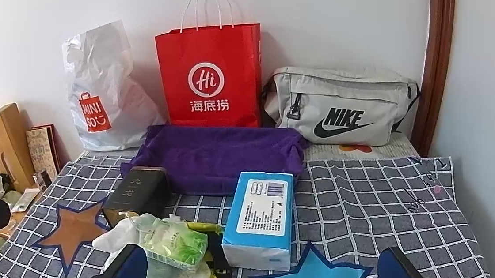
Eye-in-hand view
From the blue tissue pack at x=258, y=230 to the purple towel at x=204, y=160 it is 283mm.
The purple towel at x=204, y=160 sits 592mm from the camera.
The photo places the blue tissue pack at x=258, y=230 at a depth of 358mm.
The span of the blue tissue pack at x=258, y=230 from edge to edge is 90mm.
